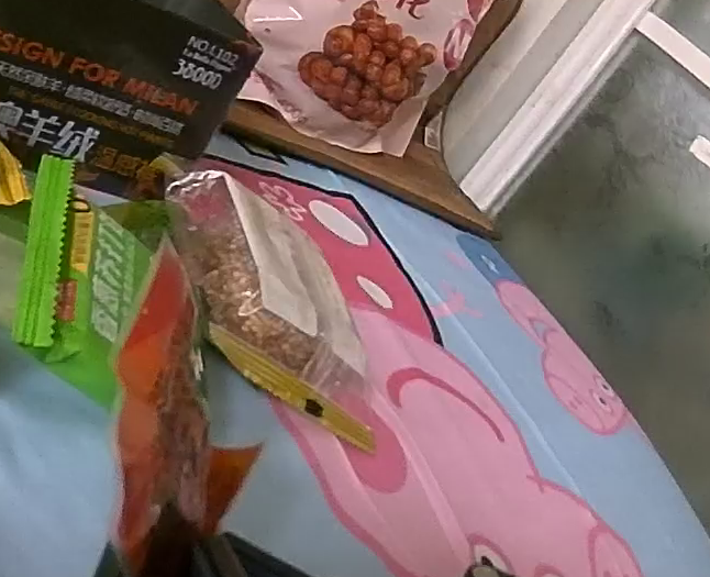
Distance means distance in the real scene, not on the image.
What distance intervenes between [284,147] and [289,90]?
0.06 m

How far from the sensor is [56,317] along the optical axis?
190 mm

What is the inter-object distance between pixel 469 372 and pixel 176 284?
0.959 feet

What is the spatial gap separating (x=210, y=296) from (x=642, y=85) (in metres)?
0.57

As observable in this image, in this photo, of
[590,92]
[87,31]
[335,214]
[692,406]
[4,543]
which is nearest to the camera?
[4,543]

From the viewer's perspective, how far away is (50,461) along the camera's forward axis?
0.659 feet

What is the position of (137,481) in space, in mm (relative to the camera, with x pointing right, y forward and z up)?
(-35, 128, -32)

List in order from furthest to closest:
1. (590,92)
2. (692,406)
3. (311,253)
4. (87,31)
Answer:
(590,92) → (692,406) → (311,253) → (87,31)

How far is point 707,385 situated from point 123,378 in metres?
0.61

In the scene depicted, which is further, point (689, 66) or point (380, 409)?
point (689, 66)

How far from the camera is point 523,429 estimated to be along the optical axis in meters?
0.42

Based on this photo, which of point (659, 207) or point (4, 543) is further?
point (659, 207)

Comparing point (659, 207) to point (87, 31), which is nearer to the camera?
point (87, 31)

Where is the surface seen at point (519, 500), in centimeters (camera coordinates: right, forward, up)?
(7.8, 36.2, -9.4)

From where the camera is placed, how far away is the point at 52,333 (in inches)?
7.24

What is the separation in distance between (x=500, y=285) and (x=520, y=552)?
11.73 inches

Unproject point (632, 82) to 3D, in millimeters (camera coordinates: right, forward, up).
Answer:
(262, 714, 190)

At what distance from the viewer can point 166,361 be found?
14.4 cm

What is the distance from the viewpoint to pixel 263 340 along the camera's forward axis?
26.8 centimetres

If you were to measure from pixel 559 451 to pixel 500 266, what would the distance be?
23.0 cm

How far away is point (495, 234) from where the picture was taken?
70.1cm

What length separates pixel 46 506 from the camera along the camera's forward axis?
18.9 centimetres

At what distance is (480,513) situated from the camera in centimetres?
32.9
